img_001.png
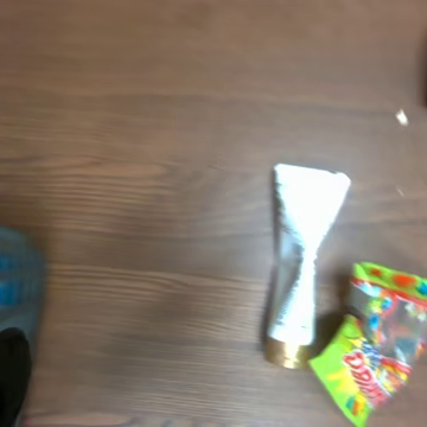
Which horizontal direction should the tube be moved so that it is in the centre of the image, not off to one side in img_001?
left
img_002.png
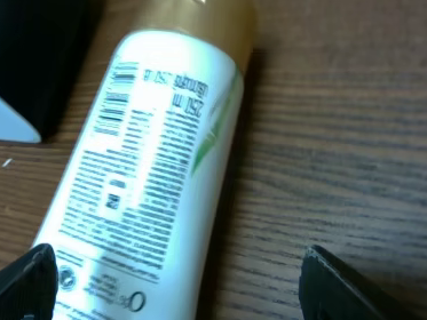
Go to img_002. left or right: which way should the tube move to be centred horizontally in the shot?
right
